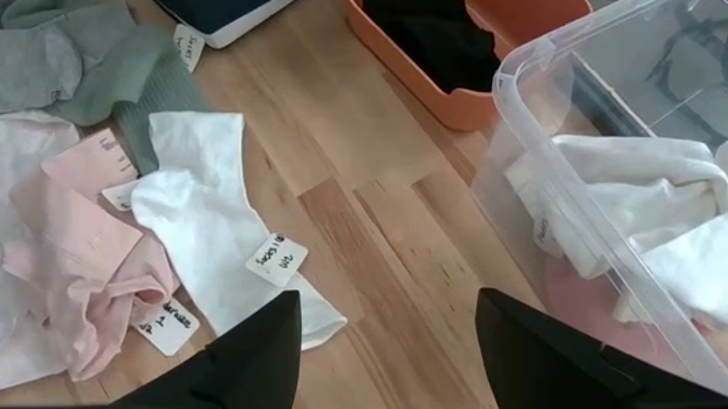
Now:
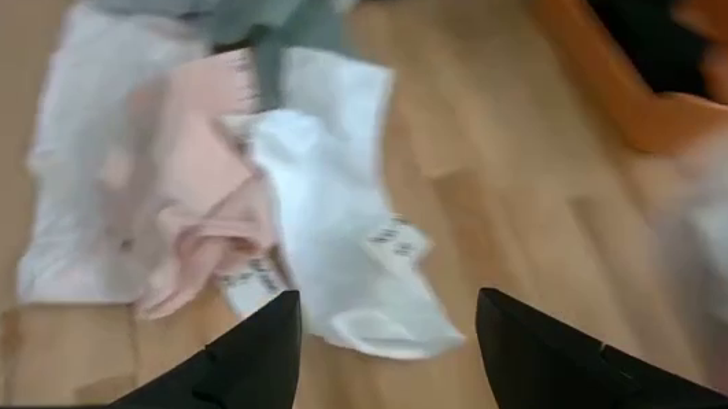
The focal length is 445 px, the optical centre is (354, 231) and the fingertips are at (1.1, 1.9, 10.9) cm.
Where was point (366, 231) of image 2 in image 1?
[252, 255]
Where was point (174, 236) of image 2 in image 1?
[86, 305]
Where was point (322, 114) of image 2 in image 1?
[191, 167]
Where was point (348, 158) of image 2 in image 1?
[223, 199]
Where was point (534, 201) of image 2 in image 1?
[384, 192]
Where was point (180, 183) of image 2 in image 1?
[79, 259]
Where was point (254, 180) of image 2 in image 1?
[145, 239]
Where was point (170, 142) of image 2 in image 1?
[61, 225]
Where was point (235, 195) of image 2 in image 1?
[131, 256]
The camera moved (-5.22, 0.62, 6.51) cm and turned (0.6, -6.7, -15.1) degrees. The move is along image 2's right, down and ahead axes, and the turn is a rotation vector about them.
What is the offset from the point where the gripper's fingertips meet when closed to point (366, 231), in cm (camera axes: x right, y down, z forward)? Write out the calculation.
Same point in image 1: (252, 255)
Lens distortion: small
With the camera's turn undone = (252, 255) rotated by (-0.6, 6.7, 15.1) degrees = (302, 239)
Disparity in x = 302 - 366 = -64 px
Pixels from centre = 302 - 354 = -52 px
Depth = (focal length * move right - pixels from centre * move ahead) / disparity = (445 * (-5.22) - (-52) * 6.51) / (-64) = (-2322.9 - (-338.52)) / (-64) = -1984.38 / (-64) = 31.0 cm
Right of the camera = (x - centre x) * depth / focal length = (366 - 354) * 31.0 / 445 = 0.8 cm
Down from the camera = (y - centre y) * depth / focal length = (231 - 231) * 31.0 / 445 = 0.0 cm
From the fingertips = (right, down, depth) - fingertips = (0.8, 0.0, 31.0) - (1.1, 1.9, 10.9) = (-0.3, -1.9, 20.1) cm
Would the fingertips close on that exact spot? no
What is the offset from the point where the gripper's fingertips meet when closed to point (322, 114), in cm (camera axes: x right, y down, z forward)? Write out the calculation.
Same point in image 1: (191, 167)
Lens distortion: small
With the camera's turn undone = (191, 167) rotated by (-0.6, 6.7, 15.1) degrees = (268, 141)
Disparity in x = 268 - 322 = -54 px
Pixels from centre = 268 - 354 = -86 px
Depth = (focal length * move right - pixels from centre * move ahead) / disparity = (445 * (-5.22) - (-86) * 6.51) / (-54) = (-2322.9 - (-559.86)) / (-54) = -1763.04 / (-54) = 32.6 cm
Right of the camera = (x - centre x) * depth / focal length = (322 - 354) * 32.6 / 445 = -2.3 cm
Down from the camera = (y - centre y) * depth / focal length = (114 - 231) * 32.6 / 445 = -8.6 cm
From the fingertips = (right, down, depth) - fingertips = (-2.3, -8.6, 32.6) - (1.1, 1.9, 10.9) = (-3.4, -10.5, 21.7) cm
Would the fingertips close on that exact spot? no
